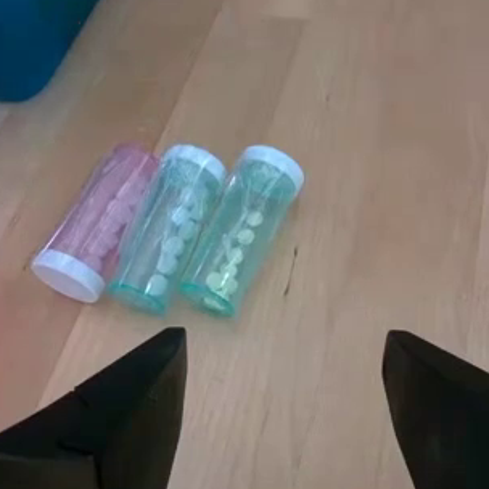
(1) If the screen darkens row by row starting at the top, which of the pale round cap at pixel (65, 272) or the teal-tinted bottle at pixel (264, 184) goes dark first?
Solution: the teal-tinted bottle
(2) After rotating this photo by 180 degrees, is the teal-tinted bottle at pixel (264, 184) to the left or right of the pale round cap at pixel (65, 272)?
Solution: left
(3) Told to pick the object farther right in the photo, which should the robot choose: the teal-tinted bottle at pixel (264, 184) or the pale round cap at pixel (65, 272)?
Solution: the teal-tinted bottle
